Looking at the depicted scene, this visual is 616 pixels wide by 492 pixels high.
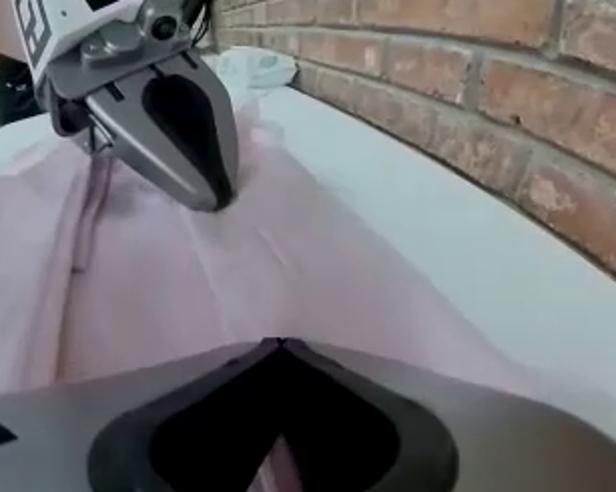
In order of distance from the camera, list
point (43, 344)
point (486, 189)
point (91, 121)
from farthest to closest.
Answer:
point (486, 189) > point (91, 121) > point (43, 344)

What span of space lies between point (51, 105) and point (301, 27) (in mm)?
446

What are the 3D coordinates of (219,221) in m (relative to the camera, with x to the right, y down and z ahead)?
(-0.051, -0.013, 0.172)

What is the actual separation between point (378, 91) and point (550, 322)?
1.008 feet

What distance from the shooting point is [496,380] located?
11.7 cm

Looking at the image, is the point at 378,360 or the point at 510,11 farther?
the point at 510,11

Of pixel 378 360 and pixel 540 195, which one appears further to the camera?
pixel 540 195

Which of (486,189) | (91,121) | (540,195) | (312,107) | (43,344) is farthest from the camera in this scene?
(312,107)

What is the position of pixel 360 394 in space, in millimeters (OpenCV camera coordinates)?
(14, 40, 78)

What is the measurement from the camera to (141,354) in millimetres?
120

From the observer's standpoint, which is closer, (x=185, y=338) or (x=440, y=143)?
(x=185, y=338)

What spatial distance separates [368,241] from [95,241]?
152mm

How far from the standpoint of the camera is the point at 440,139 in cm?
27.5

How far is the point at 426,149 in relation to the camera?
29.6cm

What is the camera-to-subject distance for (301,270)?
146 mm

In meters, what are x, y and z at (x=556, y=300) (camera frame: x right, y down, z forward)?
(0.123, 0.030, 0.130)

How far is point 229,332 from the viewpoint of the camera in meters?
0.13

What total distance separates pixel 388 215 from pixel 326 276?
63mm

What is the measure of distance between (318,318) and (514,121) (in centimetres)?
21.1

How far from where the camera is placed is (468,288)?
0.15 metres

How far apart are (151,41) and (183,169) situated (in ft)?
0.29

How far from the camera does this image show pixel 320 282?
142mm

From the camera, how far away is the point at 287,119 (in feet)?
1.13
